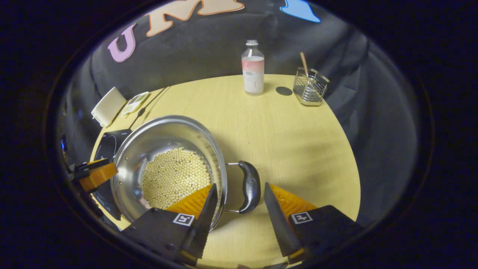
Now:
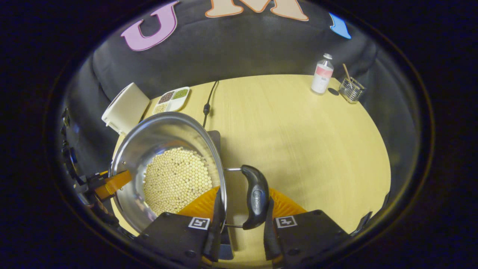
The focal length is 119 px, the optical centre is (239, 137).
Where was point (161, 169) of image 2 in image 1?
[162, 166]
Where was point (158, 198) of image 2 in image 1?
[157, 193]
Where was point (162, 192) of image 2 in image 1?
[162, 187]
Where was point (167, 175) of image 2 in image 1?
[168, 171]
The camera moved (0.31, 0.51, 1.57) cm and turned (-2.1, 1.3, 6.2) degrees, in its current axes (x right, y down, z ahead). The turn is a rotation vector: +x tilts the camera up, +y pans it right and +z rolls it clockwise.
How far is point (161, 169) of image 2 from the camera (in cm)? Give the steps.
Same point in image 1: (162, 166)
Lens distortion: too large to triangulate
Depth ≈ 22.1 cm
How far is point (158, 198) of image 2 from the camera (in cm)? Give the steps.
Same point in image 1: (157, 193)
Lens distortion: too large to triangulate
Depth ≈ 18.9 cm
